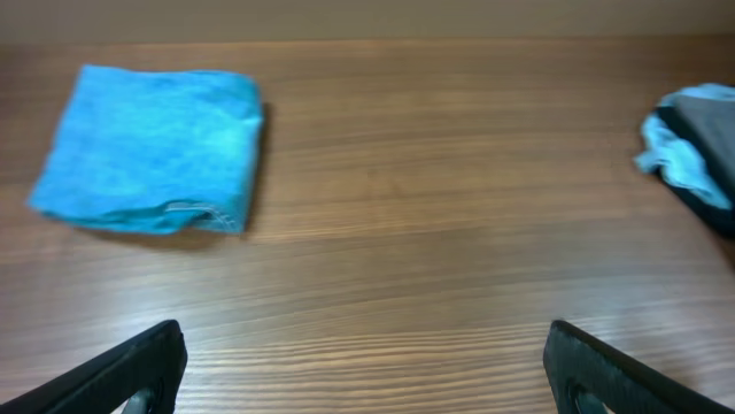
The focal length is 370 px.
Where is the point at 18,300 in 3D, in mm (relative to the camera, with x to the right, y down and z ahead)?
(-376, 99, 396)

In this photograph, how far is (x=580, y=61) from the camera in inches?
26.06

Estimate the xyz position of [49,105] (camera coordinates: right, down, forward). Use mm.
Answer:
(-459, -148, 531)

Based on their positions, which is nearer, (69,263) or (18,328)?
(18,328)

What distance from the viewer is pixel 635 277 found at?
1.512ft

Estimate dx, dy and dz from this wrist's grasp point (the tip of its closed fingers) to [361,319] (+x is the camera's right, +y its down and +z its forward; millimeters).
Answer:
(-7, 89, 318)

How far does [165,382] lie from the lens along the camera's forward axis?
87mm

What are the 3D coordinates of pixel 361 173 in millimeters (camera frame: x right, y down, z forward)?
(-10, -48, 510)

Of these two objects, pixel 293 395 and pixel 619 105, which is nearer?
pixel 293 395

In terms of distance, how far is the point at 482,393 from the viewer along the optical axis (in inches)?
15.12

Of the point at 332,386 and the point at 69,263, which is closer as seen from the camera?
the point at 332,386

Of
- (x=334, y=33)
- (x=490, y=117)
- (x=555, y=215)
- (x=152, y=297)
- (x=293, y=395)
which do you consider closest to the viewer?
(x=293, y=395)

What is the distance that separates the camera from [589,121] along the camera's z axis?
23.19 inches

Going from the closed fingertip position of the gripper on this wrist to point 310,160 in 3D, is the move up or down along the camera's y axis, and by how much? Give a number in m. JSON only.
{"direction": "up", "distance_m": 0.099}

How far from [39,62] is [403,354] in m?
0.69

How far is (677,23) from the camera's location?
0.70 meters

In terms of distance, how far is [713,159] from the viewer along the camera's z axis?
52.7 cm

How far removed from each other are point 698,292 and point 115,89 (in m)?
0.77

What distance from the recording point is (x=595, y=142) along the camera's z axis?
0.57 m

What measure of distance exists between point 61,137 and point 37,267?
151mm

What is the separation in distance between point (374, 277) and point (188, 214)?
0.22 meters

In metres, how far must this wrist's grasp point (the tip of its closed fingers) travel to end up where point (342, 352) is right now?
0.32

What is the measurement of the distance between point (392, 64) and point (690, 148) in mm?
465

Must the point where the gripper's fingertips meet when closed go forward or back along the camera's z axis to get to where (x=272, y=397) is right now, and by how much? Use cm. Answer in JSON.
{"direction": "forward", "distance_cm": 27.4}

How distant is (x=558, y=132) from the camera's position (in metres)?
0.57

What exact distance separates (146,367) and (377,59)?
0.62m

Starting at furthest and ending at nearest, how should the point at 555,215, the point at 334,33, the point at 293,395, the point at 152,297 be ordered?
1. the point at 334,33
2. the point at 555,215
3. the point at 152,297
4. the point at 293,395
